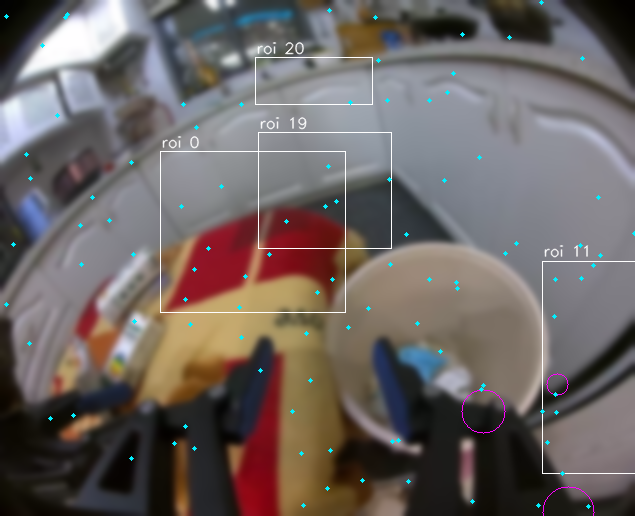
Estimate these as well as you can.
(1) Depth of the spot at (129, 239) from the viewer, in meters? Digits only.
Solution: 0.902
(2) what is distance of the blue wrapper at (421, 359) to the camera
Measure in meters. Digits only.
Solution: 0.384
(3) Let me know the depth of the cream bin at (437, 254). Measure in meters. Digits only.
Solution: 0.307
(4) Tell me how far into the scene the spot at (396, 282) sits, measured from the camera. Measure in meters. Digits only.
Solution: 0.339
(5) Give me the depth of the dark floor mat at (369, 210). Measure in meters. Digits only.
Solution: 1.162
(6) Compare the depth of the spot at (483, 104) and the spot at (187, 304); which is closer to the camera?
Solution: spot at (187, 304)
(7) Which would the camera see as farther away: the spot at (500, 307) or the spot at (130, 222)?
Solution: spot at (130, 222)
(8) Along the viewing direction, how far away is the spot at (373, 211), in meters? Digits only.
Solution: 1.150
